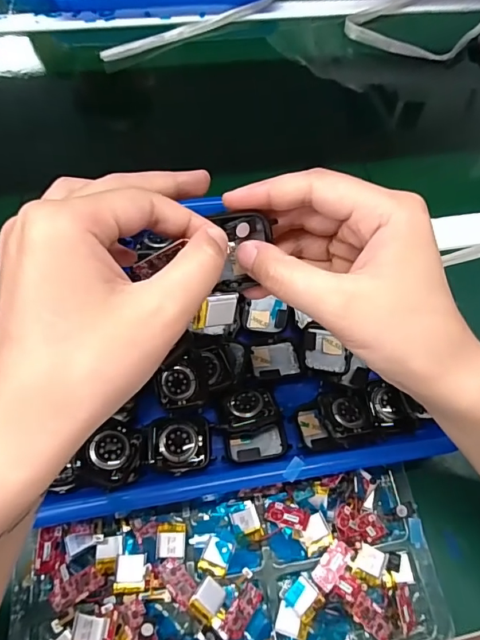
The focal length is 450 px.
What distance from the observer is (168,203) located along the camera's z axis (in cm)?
18.4

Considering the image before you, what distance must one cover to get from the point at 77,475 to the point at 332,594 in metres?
0.174

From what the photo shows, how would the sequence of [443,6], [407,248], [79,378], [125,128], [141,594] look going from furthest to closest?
[125,128] > [443,6] > [141,594] > [407,248] > [79,378]

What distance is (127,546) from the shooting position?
0.968 feet

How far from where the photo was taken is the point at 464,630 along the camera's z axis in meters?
0.286

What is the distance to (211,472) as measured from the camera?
0.989 ft

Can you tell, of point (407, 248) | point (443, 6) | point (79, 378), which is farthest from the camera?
point (443, 6)

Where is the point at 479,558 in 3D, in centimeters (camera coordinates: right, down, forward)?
(16.2, 16.2, 30.0)

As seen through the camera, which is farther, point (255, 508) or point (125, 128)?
point (125, 128)

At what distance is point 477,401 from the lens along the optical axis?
193 mm

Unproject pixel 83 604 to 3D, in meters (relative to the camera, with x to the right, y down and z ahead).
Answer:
(-0.093, 0.169, 0.271)

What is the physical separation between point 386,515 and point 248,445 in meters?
0.107

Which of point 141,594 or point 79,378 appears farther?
point 141,594

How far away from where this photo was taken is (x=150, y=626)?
10.38 inches

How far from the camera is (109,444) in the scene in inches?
11.37

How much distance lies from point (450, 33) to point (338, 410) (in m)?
0.677

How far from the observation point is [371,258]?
0.617 ft

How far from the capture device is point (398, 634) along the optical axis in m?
0.276

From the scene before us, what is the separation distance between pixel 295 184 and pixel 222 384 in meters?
0.169

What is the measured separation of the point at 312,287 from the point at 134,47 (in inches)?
21.73

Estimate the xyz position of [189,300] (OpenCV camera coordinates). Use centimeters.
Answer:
(-1.9, -0.7, 16.6)

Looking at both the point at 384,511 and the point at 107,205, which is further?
the point at 384,511

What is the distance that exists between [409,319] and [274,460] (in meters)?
0.163
